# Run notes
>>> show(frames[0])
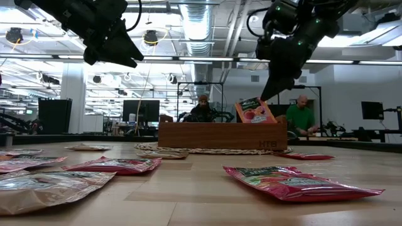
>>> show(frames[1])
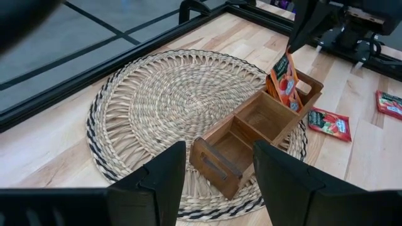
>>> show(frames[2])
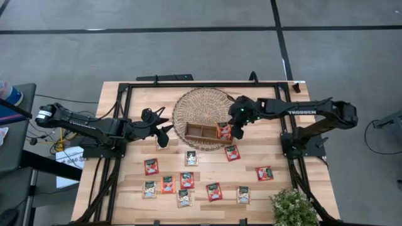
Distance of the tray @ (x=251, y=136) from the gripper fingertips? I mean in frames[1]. 7.6 in
